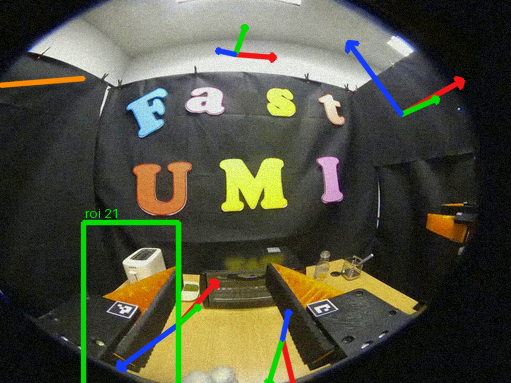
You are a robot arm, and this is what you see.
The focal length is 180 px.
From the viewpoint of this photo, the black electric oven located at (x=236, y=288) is 47.7 cm away.
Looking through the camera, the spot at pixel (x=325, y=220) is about 95.1 cm away.
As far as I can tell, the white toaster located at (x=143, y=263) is 50.3 cm from the camera.
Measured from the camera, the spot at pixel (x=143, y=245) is 73.2 cm away.
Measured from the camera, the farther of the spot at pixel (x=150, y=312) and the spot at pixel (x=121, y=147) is the spot at pixel (x=121, y=147).
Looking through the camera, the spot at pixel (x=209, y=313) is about 44.1 cm away.
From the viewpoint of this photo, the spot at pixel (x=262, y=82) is 95.7 cm away.
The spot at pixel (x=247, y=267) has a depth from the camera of 50.1 cm.
